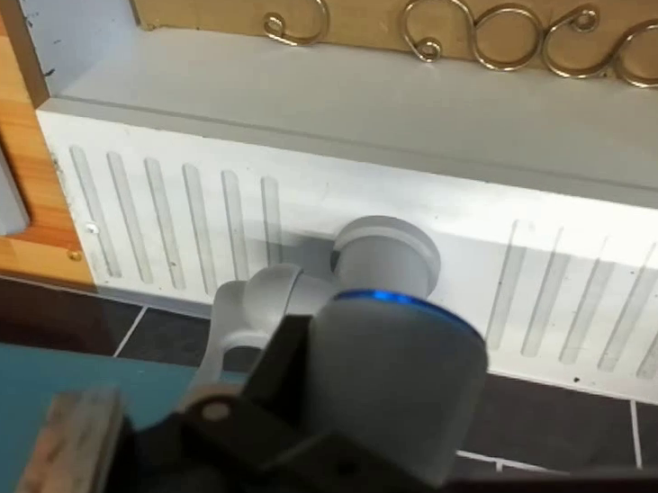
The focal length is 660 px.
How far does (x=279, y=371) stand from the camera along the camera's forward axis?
0.126 m

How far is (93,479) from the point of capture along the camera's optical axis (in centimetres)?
9.2

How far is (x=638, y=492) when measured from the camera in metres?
0.088

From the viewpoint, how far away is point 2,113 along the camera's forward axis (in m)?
0.311

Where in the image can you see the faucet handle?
[248, 304]

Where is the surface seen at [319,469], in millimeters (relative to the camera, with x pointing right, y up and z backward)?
(-1, -30, -89)

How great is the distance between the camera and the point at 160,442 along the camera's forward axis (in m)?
0.109

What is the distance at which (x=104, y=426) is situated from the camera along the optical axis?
0.336 ft

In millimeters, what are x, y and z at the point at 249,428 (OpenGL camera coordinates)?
(-12, -29, -106)

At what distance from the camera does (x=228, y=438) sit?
107 millimetres

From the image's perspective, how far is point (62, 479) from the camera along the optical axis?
9.3 cm
